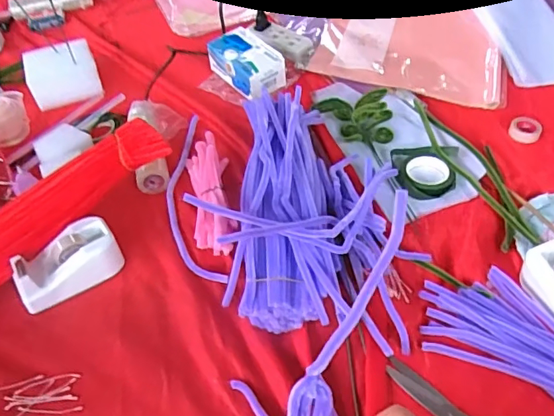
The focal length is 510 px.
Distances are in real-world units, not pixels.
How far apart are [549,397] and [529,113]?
0.39 metres

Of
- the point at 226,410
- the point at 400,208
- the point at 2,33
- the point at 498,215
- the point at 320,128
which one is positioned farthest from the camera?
the point at 2,33

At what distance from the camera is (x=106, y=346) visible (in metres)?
0.48

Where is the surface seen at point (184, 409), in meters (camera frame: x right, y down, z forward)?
(-0.080, 0.174, 0.439)

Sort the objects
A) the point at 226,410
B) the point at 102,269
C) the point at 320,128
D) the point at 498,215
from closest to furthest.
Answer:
the point at 226,410, the point at 102,269, the point at 498,215, the point at 320,128

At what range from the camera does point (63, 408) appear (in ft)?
1.45

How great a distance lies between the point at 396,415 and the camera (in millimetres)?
314

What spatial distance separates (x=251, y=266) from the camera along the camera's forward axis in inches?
19.08

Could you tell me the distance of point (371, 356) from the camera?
45.7cm

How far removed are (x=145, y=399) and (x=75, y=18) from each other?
720mm

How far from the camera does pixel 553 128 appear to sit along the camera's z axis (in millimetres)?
655

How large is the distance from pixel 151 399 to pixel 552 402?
341 millimetres

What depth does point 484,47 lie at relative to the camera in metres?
0.77

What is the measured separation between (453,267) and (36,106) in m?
0.59

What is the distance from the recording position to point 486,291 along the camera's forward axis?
0.49m

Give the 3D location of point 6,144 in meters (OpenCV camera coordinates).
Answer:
(-0.355, -0.084, 0.665)

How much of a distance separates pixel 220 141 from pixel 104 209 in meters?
0.17

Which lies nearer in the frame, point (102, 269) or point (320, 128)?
point (102, 269)

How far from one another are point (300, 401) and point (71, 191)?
0.34m

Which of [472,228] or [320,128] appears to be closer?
[472,228]

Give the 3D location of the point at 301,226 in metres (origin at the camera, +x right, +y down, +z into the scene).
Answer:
(0.024, 0.018, 0.488)

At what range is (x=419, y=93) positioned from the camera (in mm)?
702

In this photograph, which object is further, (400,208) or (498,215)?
(498,215)
